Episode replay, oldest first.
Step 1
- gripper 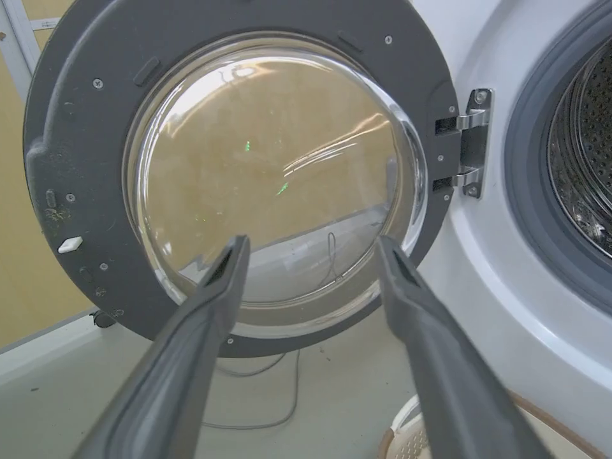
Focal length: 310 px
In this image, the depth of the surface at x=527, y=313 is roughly 41.3 centimetres.
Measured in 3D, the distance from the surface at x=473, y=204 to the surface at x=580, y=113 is 39.0 centimetres.
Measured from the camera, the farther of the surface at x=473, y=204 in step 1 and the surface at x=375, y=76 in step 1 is the surface at x=473, y=204 in step 1.
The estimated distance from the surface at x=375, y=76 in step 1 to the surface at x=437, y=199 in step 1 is 17.5 centimetres.
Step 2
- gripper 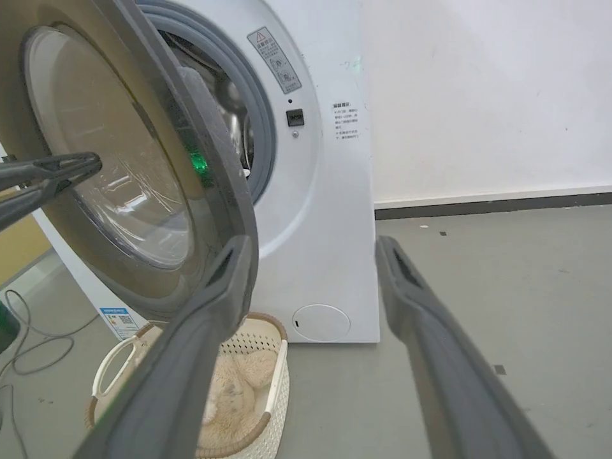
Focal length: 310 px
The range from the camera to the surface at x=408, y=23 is 74.1 centimetres.
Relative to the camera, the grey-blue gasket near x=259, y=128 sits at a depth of 42.9 centimetres.
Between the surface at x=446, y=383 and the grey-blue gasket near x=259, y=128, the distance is 41.6 centimetres.
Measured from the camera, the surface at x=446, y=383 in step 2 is 6.1 centimetres away.
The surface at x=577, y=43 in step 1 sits 27.6 centimetres from the camera.
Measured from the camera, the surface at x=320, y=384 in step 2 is 59.7 centimetres away.
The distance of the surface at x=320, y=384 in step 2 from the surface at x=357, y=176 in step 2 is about 40.7 centimetres.
